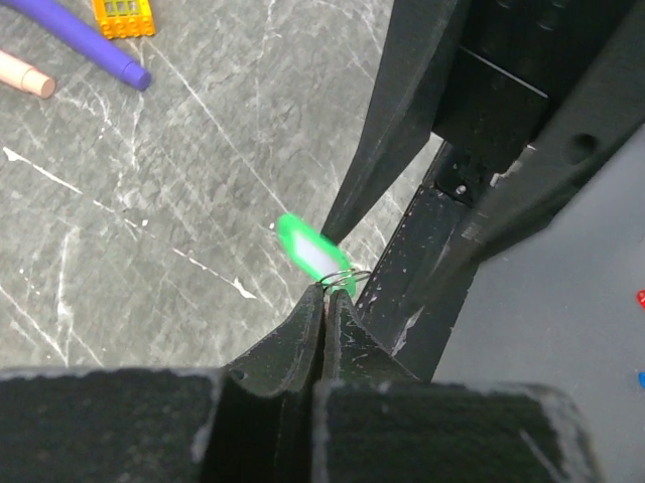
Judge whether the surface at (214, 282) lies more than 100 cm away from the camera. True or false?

False

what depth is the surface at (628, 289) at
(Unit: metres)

About 0.591 m

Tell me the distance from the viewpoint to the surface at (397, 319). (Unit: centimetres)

About 51.7 cm

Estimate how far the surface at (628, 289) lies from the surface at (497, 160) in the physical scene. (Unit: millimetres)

About 556 mm

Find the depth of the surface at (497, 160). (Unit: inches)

About 7.1 in

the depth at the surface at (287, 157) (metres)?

About 0.563 m

